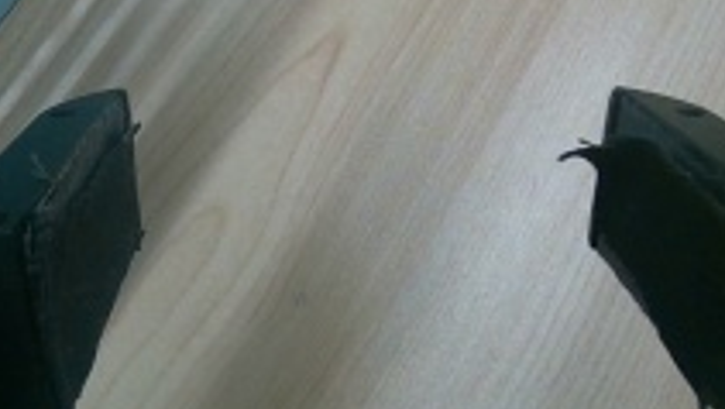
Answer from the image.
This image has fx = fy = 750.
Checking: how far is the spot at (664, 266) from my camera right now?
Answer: The camera is 9.3 centimeters from the spot at (664, 266).
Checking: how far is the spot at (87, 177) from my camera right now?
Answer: The camera is 8.4 centimeters from the spot at (87, 177).
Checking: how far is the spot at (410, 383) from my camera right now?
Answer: The camera is 16.1 centimeters from the spot at (410, 383).
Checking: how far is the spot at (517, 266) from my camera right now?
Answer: The camera is 16.9 centimeters from the spot at (517, 266).
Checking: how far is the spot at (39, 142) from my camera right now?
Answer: The camera is 8.5 centimeters from the spot at (39, 142).
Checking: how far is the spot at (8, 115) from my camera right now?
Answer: The camera is 15.4 centimeters from the spot at (8, 115).
